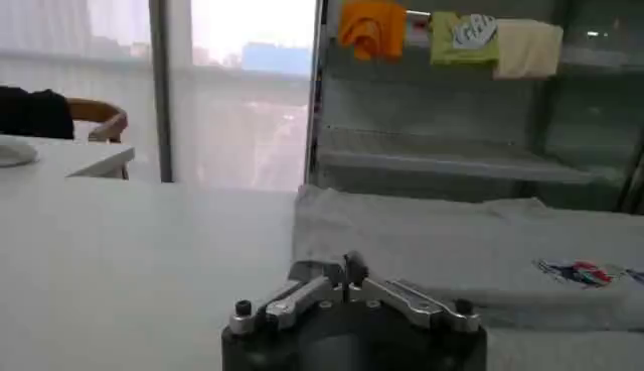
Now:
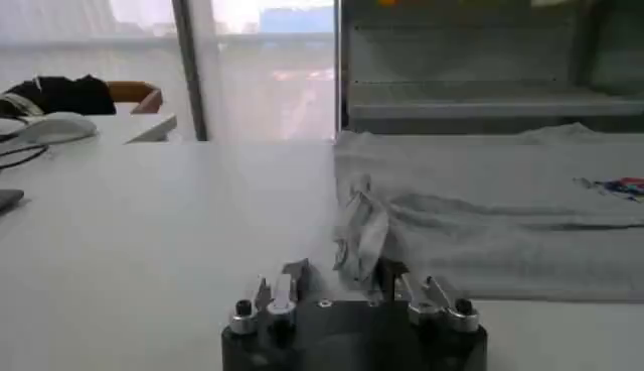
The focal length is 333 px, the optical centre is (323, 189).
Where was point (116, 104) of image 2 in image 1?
[75, 122]
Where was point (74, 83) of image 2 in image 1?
[31, 96]
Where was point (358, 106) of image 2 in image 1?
[327, 153]
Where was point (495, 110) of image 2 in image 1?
[459, 168]
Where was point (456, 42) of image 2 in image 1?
[425, 100]
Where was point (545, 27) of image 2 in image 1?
[505, 96]
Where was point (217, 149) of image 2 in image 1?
[176, 191]
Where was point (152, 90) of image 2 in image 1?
[116, 113]
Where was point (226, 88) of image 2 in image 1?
[198, 117]
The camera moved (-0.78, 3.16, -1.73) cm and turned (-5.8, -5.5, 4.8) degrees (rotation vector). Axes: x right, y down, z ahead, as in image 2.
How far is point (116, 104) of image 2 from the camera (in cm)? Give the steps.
In image 1: (75, 122)
Lens distortion: small
Corrected for the turn = (75, 122) rotated by (5.8, 5.5, -4.8) degrees = (111, 111)
Parallax in y = 111 - 104 = 7 px, too small to triangulate
Estimated depth ≈ 152.3 cm
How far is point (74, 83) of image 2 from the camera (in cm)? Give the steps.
In image 1: (31, 96)
Lens distortion: small
Corrected for the turn = (31, 96) rotated by (5.8, 5.5, -4.8) degrees = (68, 90)
Parallax in y = 90 - 83 = 7 px, too small to triangulate
Estimated depth ≈ 137.5 cm
